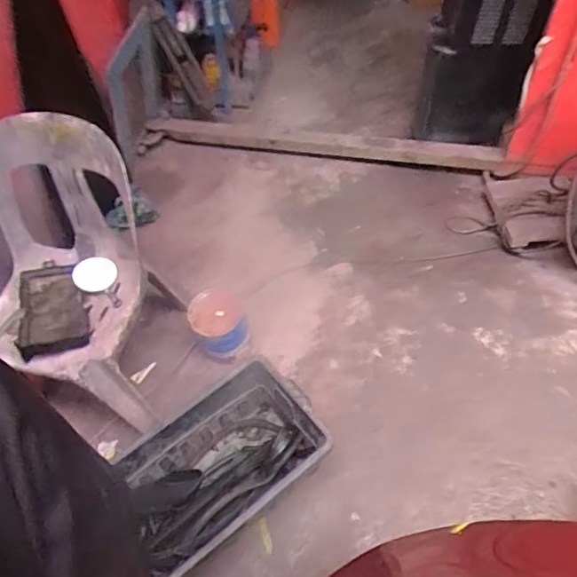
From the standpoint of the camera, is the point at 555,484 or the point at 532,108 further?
the point at 532,108

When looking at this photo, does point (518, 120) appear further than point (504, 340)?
Yes

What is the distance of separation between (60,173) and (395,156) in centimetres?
137.8

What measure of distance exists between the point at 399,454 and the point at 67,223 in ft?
3.689

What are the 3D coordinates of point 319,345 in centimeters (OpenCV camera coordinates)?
(10.0, 18.6, 168.8)

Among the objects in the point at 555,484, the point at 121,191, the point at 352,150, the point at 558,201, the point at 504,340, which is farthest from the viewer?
the point at 352,150

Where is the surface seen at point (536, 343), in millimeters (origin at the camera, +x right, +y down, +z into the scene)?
(789, 176, 1648)

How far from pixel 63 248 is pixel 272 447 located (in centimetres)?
78.9

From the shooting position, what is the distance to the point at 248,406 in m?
1.471

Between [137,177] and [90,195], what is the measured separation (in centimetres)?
102.7

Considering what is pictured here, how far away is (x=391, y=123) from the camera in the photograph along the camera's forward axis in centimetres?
233.6

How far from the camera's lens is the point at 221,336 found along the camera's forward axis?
1.609 metres

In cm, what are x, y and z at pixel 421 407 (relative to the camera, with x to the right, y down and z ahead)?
(39.4, 35.1, 153.7)

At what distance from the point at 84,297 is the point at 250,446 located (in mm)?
612

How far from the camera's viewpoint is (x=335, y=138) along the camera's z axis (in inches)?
86.03

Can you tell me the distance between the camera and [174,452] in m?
1.418

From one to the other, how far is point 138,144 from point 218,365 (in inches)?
44.38

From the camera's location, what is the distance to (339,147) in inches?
85.11

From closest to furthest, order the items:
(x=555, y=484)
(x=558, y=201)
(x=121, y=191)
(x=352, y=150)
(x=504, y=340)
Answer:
(x=121, y=191), (x=555, y=484), (x=504, y=340), (x=558, y=201), (x=352, y=150)

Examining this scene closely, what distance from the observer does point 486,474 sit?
1.410 metres

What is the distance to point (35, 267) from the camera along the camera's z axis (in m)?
1.374

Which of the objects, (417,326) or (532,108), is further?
(532,108)

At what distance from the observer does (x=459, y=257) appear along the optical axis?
1926mm
